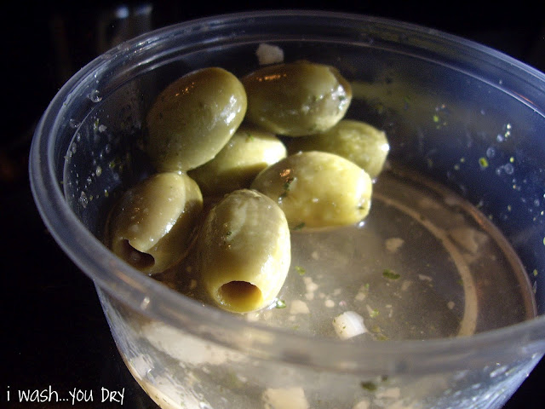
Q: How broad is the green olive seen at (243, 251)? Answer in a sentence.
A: From the image, the width of the green olive seen at (243, 251) is estimated at 0.017 m.
